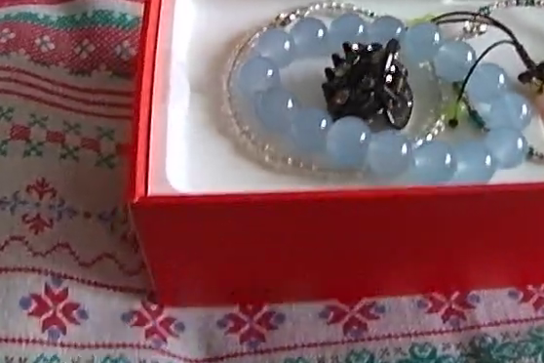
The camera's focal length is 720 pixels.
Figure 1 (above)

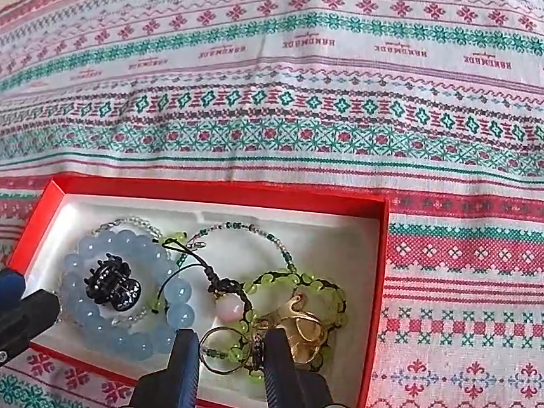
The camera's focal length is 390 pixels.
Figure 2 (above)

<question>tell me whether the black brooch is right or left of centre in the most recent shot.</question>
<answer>left</answer>
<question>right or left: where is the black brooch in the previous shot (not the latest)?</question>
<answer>right</answer>
